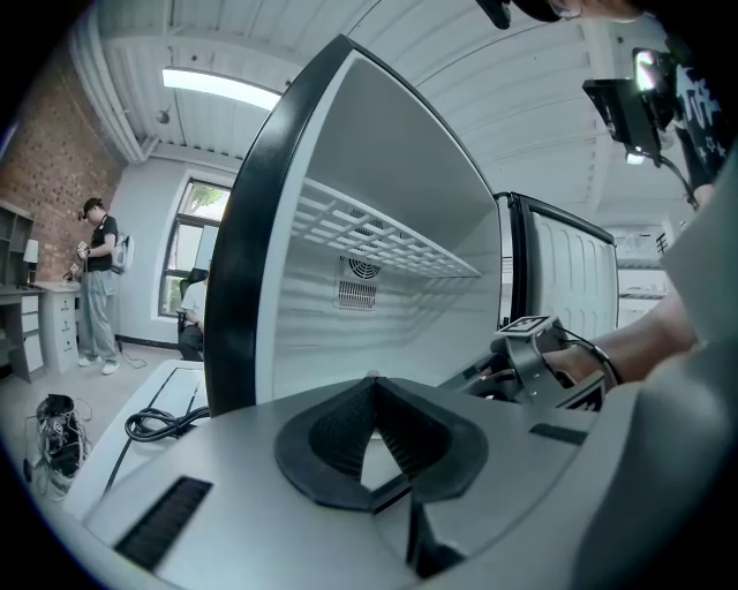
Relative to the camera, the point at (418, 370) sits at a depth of 42.0 centimeters.
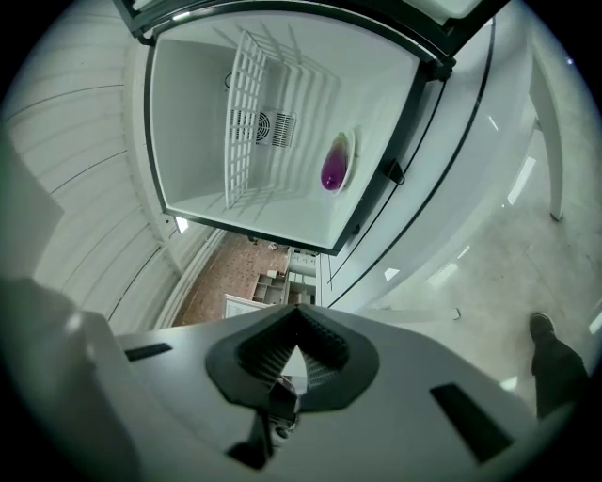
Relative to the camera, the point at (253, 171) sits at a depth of 40.9 centimeters.
